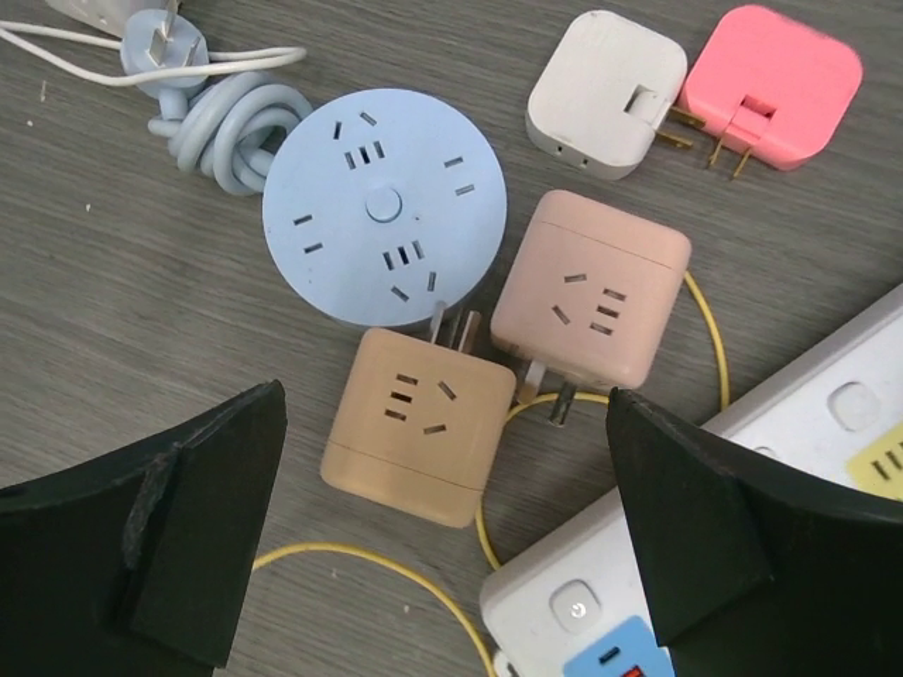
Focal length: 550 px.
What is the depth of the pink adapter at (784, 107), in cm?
22.9
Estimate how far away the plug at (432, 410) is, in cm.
18.7
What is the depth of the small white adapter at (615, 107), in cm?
23.7
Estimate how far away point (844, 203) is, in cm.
24.2
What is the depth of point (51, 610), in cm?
6.5
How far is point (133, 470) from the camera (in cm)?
8.7
